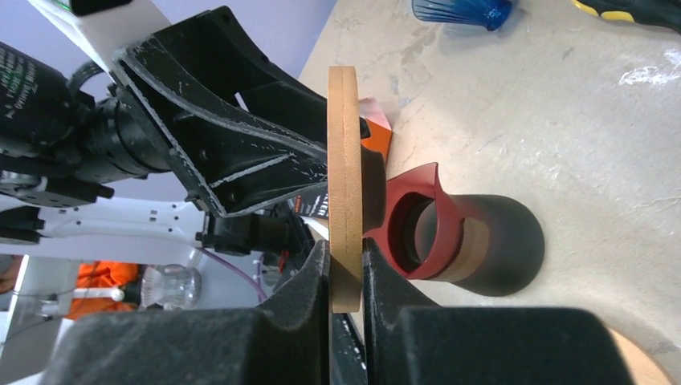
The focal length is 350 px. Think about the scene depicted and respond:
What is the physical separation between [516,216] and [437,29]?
26.9 centimetres

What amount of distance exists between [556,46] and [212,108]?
30.2 centimetres

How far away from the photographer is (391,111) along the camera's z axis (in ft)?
1.540

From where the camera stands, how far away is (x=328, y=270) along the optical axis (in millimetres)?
94

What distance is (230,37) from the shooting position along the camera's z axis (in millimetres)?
209

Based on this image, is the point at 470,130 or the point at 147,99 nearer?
the point at 147,99

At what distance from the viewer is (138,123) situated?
0.605 ft

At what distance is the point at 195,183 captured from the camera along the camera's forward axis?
0.630 feet

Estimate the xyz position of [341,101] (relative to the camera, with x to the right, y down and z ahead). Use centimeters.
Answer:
(-0.2, -3.6, 13.1)

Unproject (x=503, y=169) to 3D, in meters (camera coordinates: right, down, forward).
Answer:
(0.148, -0.026, 0.327)

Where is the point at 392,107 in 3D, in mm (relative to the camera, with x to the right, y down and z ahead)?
(61, -120, 468)

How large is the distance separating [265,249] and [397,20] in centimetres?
40.5

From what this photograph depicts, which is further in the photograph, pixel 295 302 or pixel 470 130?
pixel 470 130

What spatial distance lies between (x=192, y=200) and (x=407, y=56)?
0.365 metres

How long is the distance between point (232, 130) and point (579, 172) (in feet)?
0.863

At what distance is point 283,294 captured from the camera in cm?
8.0

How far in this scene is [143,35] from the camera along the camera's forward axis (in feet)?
0.609

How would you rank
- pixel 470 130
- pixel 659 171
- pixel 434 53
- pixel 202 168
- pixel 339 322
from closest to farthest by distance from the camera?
pixel 339 322 < pixel 202 168 < pixel 659 171 < pixel 470 130 < pixel 434 53

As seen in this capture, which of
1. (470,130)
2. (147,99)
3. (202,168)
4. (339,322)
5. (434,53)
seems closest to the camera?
(339,322)

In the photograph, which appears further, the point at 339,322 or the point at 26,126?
the point at 26,126

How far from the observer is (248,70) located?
0.712 ft

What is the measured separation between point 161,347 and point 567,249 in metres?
0.308

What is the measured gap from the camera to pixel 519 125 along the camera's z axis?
32.3cm
